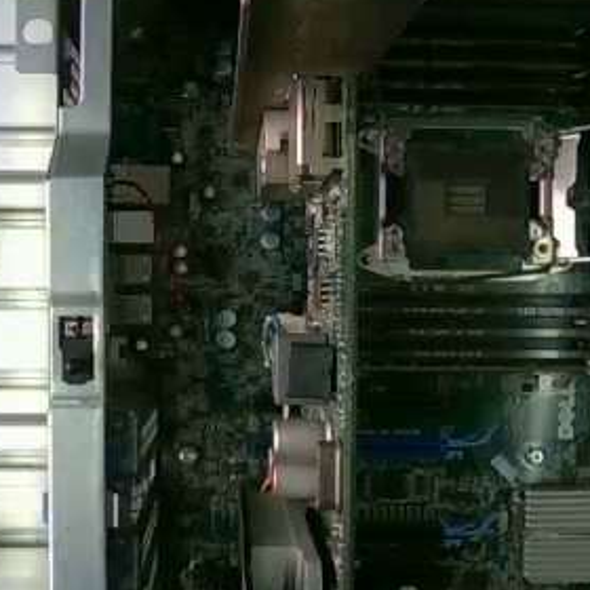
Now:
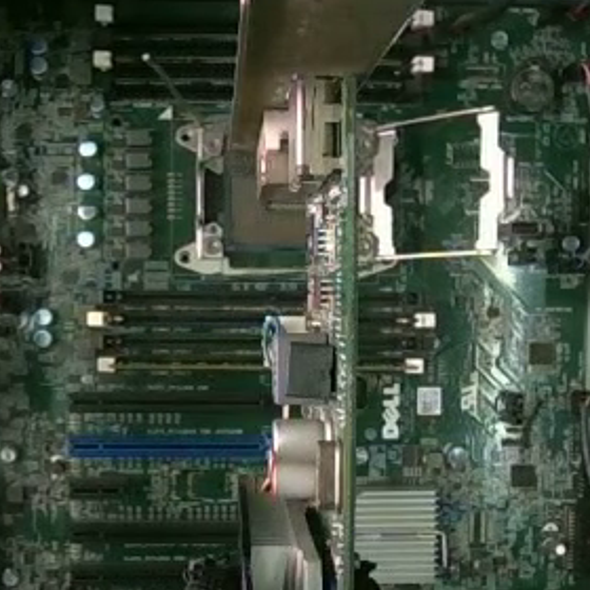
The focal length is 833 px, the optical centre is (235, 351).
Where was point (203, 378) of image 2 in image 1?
[381, 379]
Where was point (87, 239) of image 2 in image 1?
[271, 240]
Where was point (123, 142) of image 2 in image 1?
hidden
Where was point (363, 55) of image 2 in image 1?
on the gripper
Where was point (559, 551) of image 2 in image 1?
out of view
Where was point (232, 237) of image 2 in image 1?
[414, 239]
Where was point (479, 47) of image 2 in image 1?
out of view
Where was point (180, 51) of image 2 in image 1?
hidden
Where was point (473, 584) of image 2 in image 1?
out of view
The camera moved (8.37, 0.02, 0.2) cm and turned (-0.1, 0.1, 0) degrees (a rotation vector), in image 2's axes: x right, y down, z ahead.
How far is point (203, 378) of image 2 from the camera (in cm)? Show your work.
Same point in image 1: (381, 379)
Lens distortion: small
With the camera's turn undone = (381, 379) rotated by (0.1, -0.1, 0) degrees = (379, 378)
Parallax in x = 379 - 203 = 176 px
Pixels from centre = 379 - 235 = 144 px
Depth = (focal length * move right - pixels from centre * move ahead) / parallax = (833 * 8.37 - 144 * 0.2) / 176 = (6972.21 - 28.8) / 176 = 6943.41 / 176 = 39.5 cm
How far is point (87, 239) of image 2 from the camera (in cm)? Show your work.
Same point in image 1: (271, 240)
Lens distortion: small
With the camera's turn undone = (271, 240) rotated by (0.1, -0.1, 0) degrees = (270, 239)
Parallax in x = 270 - 87 = 183 px
Pixels from centre = 270 - 235 = 35 px
Depth = (focal length * move right - pixels from centre * move ahead) / parallax = (833 * 8.37 - 35 * 0.2) / 183 = (6972.21 - 7) / 183 = 6965.21 / 183 = 38.1 cm
